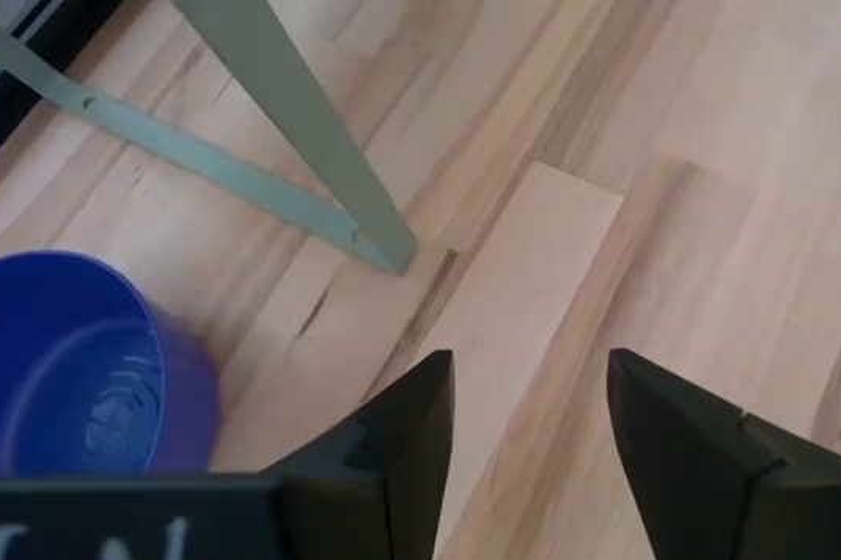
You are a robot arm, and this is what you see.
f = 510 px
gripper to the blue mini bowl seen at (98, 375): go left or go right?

Left

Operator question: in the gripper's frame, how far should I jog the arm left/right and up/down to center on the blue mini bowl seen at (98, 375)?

17.4 cm left, then 5.0 cm down

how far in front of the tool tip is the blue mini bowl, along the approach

8.9 cm

